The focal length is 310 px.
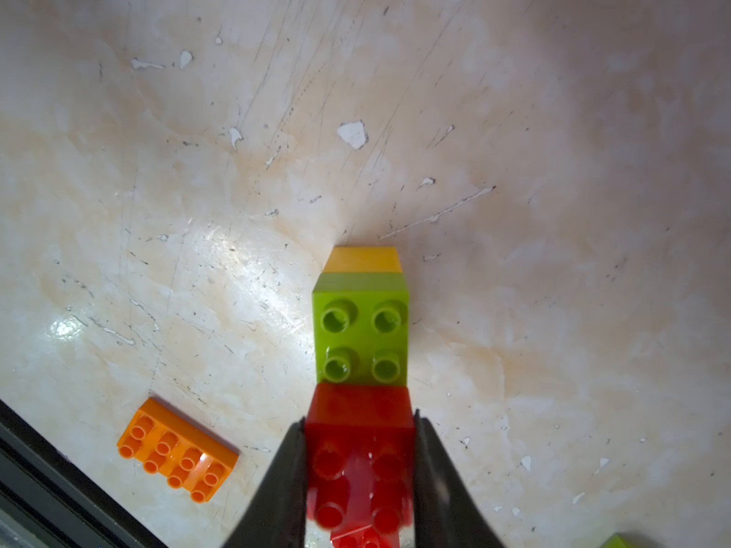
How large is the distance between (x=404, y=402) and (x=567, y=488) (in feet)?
0.556

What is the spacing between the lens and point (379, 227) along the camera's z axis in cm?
15.0

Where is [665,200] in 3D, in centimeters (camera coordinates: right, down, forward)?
(13.9, -3.2, 14.5)

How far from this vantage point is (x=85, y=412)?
0.185m

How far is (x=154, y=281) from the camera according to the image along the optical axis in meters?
0.160

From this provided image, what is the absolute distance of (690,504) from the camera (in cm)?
19.5

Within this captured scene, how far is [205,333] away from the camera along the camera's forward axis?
0.552ft

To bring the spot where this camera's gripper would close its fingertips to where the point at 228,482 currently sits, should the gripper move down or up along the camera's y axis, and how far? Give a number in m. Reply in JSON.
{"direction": "down", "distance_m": 0.077}

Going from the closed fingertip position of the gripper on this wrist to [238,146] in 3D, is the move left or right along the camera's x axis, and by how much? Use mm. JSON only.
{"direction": "left", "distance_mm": 57}

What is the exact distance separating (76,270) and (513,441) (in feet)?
0.850

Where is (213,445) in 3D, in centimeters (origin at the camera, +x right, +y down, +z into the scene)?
(-9.2, 9.6, 18.5)

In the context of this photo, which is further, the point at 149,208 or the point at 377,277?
the point at 149,208

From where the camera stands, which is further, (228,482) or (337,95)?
(228,482)

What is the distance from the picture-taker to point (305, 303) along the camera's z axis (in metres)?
0.162

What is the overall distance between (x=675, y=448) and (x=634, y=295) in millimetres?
96

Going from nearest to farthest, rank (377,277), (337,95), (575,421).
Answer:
(377,277)
(337,95)
(575,421)

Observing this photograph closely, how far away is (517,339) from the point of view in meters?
0.166

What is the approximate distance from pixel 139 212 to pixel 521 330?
20.4 centimetres

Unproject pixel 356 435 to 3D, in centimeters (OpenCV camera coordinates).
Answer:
(-0.3, 4.1, 8.6)

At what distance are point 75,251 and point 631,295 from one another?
0.286 meters

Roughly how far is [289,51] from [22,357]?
0.221 meters

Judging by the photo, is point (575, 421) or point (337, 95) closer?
point (337, 95)

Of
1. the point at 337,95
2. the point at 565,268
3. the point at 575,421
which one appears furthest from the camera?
the point at 575,421

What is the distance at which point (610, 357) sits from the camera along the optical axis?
16.8 centimetres

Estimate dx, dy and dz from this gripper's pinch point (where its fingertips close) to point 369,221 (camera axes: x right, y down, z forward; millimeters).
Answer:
(4, -72, 53)

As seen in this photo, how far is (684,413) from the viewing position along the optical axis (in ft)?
0.581

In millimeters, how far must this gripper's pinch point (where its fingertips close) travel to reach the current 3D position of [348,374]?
18
